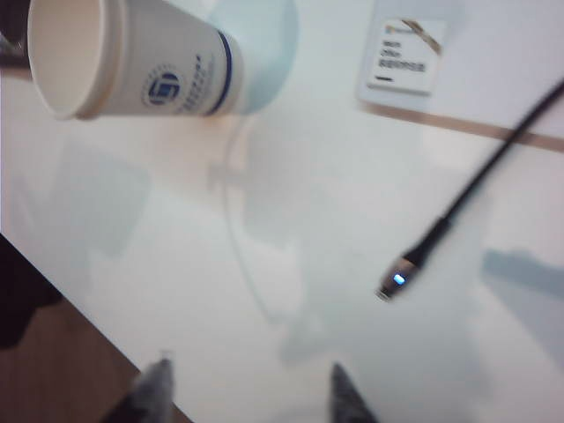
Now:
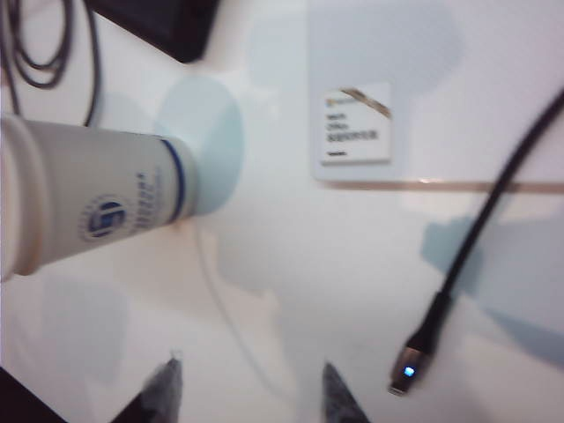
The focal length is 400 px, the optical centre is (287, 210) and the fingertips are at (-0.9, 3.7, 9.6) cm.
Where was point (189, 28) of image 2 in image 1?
out of view
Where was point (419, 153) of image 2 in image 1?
[456, 93]
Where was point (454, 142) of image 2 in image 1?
[489, 88]
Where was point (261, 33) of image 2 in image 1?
out of view
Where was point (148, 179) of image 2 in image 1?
[203, 64]
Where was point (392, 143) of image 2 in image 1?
[436, 78]
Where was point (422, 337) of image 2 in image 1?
[417, 253]
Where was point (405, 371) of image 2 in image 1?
[395, 278]
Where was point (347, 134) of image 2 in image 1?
[398, 62]
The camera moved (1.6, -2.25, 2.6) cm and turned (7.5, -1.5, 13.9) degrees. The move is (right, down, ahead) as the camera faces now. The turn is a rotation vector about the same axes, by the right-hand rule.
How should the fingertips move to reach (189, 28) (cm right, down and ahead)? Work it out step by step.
Same point in image 1: out of view, so can't triangulate
Depth by eye ~ 20.1 cm
Right of the camera = (x - centre x) * depth / focal length = (189 - 287) * 20.1 / 400 = -4.9 cm
Down from the camera = (y - centre y) * depth / focal length = (28 - 210) * 20.1 / 400 = -9.1 cm
From the fingertips = (right, down, depth) - fingertips = (-4.9, -9.1, 20.1) - (-0.9, 3.7, 9.6) = (-4.0, -12.8, 10.5) cm
Between the fingers? no
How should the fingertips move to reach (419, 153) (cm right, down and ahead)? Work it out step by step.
Same point in image 1: (456, 93)
Lens distortion: small
Corrected for the turn = (456, 93) rotated by (-7.5, 1.5, -13.9) degrees = (436, 110)
Shift in y = 110 - 153 = -43 px
Pixels from centre = 110 - 210 = -100 px
Depth = (focal length * move down - pixels from centre * move ahead) / shift = (400 * (-2.25) - (-100) * 2.6) / (-43) = (-900 - (-260)) / (-43) = -640 / (-43) = 14.9 cm
Right of the camera = (x - centre x) * depth / focal length = (419 - 287) * 14.9 / 400 = 4.9 cm
Down from the camera = (y - centre y) * depth / focal length = (153 - 210) * 14.9 / 400 = -2.1 cm
From the fingertips = (right, down, depth) - fingertips = (4.9, -2.1, 14.9) - (-0.9, 3.7, 9.6) = (5.8, -5.8, 5.3) cm
Between the fingers? no
